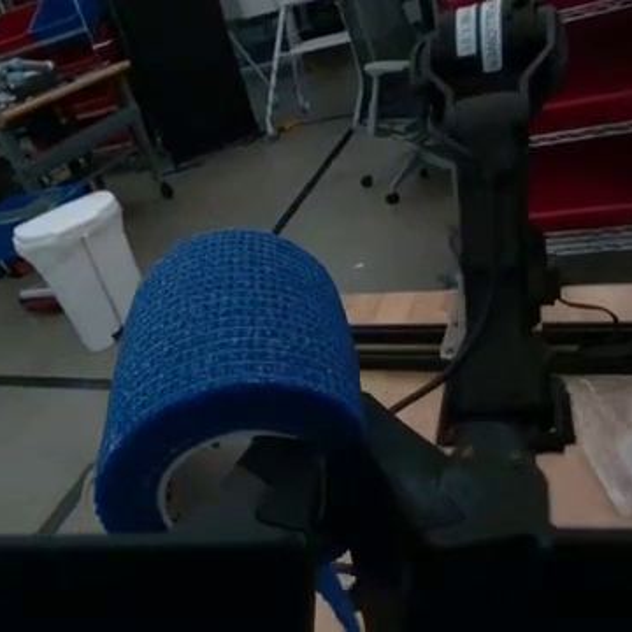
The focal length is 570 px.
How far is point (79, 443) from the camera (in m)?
2.107
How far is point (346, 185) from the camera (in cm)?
360.8
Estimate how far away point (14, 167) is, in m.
3.255
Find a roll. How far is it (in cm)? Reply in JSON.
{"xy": [237, 357], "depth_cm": 8.6}
